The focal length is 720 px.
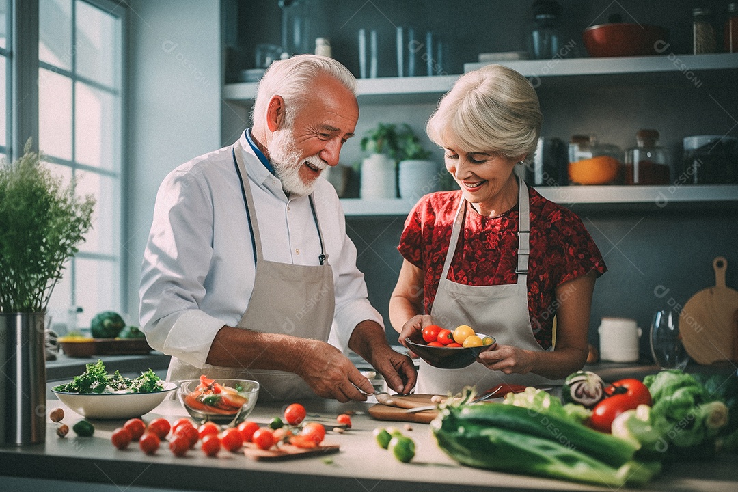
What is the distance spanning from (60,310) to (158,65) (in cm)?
130

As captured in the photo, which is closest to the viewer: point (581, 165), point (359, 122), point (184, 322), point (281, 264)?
point (184, 322)

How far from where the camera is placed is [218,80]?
11.2 ft

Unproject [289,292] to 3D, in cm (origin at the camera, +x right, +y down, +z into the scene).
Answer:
(-21, 12, 187)

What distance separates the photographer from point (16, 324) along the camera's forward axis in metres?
1.25

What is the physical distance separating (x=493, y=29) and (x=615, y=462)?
9.33ft

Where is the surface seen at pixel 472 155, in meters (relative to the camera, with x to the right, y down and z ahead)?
(0.29, -0.25, 2.00)

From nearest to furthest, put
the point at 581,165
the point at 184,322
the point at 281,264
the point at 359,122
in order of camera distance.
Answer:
the point at 184,322
the point at 281,264
the point at 581,165
the point at 359,122

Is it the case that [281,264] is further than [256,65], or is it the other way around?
[256,65]

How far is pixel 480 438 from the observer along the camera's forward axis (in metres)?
1.08

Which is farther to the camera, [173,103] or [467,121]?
[173,103]

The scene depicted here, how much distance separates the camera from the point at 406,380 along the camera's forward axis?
1.79m

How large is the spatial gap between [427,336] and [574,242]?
54cm

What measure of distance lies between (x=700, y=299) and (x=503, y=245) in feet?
4.82

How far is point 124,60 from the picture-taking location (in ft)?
11.8

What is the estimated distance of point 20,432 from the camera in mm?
1237

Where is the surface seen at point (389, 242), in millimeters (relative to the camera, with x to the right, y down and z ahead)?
(101, -19, 3623)

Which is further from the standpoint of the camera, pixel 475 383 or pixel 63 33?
pixel 63 33

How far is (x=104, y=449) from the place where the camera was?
1.20 meters

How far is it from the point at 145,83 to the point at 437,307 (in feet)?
7.22

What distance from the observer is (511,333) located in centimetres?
207

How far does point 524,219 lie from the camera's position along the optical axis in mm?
2092

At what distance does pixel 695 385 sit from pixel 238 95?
104 inches
